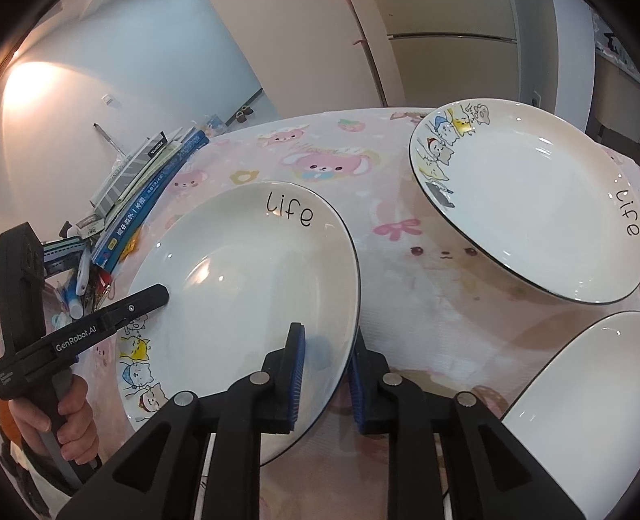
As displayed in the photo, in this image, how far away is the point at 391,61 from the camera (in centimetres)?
88.1

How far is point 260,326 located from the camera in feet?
0.48

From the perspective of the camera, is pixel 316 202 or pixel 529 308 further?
pixel 316 202

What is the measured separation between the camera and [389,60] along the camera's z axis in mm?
878

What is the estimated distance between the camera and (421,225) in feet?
0.49

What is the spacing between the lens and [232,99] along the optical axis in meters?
2.62

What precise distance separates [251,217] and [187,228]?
63 mm

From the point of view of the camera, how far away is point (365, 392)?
7.0 centimetres

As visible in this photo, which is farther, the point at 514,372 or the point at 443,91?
the point at 443,91

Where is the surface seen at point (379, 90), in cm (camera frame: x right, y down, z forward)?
(30.6, -87.6, 104.5)

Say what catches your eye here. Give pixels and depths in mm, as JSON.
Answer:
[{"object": "white plate", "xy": [249, 281], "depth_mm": 167}]

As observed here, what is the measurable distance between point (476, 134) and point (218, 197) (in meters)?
0.23

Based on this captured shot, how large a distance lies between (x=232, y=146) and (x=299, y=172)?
0.17 metres

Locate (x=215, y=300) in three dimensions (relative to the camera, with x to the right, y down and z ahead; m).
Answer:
(-0.076, 0.029, 0.169)

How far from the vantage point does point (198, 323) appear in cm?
16.4

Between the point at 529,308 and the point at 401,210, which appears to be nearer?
the point at 529,308

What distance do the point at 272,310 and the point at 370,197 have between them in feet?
0.34

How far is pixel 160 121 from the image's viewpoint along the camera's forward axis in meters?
1.78
